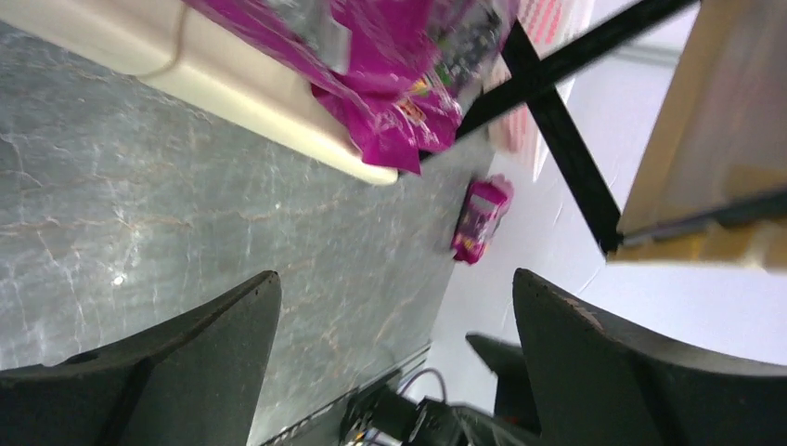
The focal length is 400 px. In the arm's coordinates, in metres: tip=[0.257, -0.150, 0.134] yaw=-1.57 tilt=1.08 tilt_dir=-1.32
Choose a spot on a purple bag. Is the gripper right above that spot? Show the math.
Purple bag: pixel (389, 55)
Where the gripper would land: (175, 190)
Offset right in the picture ≈ 0.059 m
Offset up in the picture ≈ 0.059 m
Picture right, in the arm's axes = (cos(yaw), sin(yaw)) = (cos(-1.57), sin(-1.57)) = (0.001, -1.000)
Picture up, in the arm's axes = (-sin(yaw), cos(yaw)) = (1.000, 0.001)
Move = offset right × picture right + offset up × picture up = 0.059 × (0.001, -1.000) + 0.059 × (1.000, 0.001) = (0.059, -0.059) m
Goal = tip + move = (0.257, -0.150) + (0.059, -0.059) = (0.316, -0.209) m
Length of the move = √(0.059² + (-0.059)²) = 0.083 m
Lined up (within 0.02 m)? 0.083 ≥ 0.02, so no
